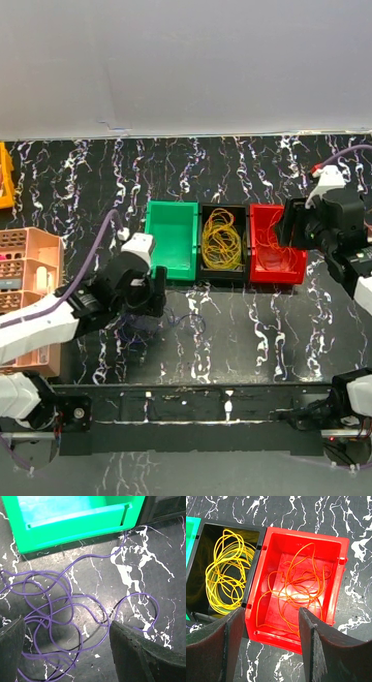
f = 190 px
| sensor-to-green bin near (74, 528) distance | 17 cm |
